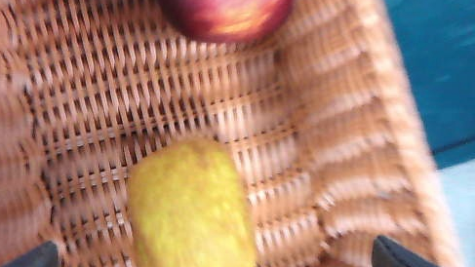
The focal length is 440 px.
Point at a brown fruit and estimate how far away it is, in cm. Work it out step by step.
Location: (188, 220)
Endpoints: (132, 232), (251, 215)
Span in the image = √((251 - 132)² + (232 - 215)²) = 120 px
Physical span ≈ 4.9 cm
Depth = focal length × physical span / span in the image = 440 × 4.9 / 120 = 18.0 cm
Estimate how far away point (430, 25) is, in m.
0.264
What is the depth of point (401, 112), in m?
0.188
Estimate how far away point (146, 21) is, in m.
0.231
